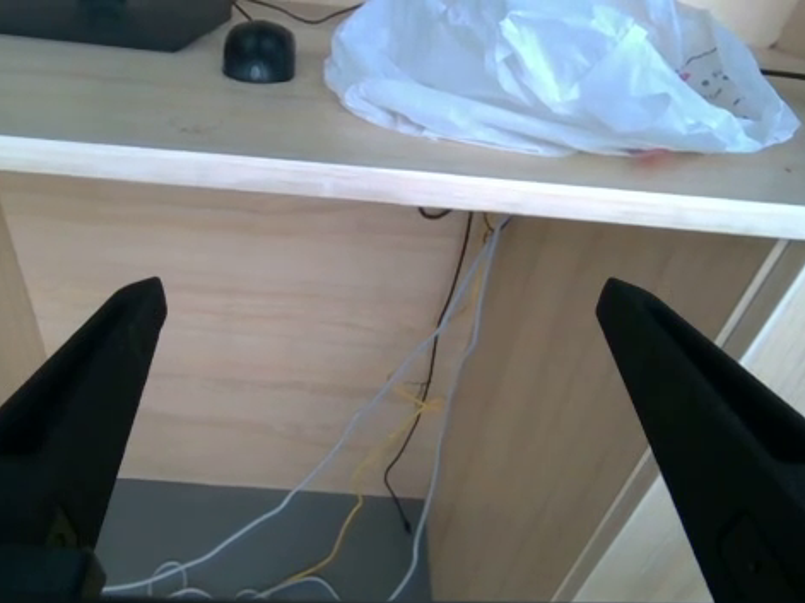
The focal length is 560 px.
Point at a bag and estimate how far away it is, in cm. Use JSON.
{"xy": [547, 77], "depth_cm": 25.0}
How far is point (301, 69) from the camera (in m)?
0.416
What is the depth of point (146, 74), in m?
0.377
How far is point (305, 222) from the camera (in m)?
0.803
